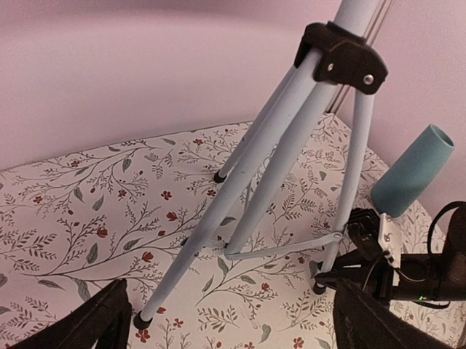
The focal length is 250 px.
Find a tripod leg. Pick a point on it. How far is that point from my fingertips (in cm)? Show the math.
Where the fingertips would meet: at (231, 296), depth ≈ 9.4 cm
Tripod leg: at (296, 134), depth ≈ 16.7 cm
Ahead = object depth − fingertip depth = 16.7 − 9.4 = 7.3 cm
Right of the fingertips ≈ 4.5 cm
Down from the fingertips ≈ -7.7 cm
Straight-line distance = √(ahead² + right² + down²) = √(7.3² + 4.5² + (-7.7)²) = 11.5 cm
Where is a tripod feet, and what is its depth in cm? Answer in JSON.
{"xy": [140, 323], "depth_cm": 23.2}
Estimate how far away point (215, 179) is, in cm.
42.7
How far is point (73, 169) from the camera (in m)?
0.36
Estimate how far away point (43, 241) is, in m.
0.27
